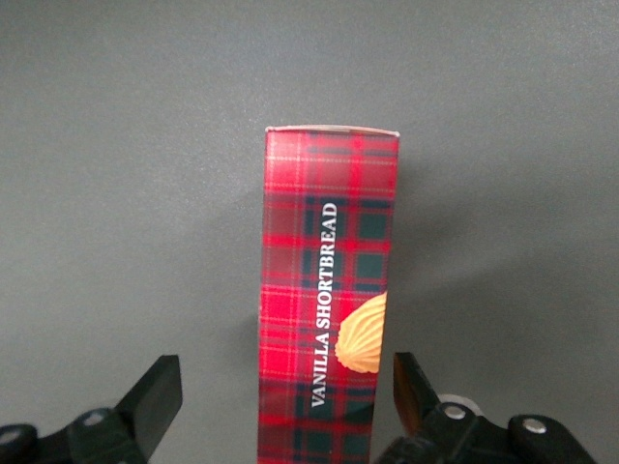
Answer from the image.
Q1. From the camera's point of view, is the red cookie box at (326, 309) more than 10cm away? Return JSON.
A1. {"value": true}

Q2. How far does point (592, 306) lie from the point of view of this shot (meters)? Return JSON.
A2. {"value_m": 0.21}

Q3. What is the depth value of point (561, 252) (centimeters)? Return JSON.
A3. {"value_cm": 21}

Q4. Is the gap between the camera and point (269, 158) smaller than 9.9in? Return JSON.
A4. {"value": true}

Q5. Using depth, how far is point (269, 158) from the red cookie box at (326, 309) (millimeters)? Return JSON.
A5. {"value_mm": 52}

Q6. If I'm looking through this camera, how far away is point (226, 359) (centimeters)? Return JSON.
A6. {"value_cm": 23}

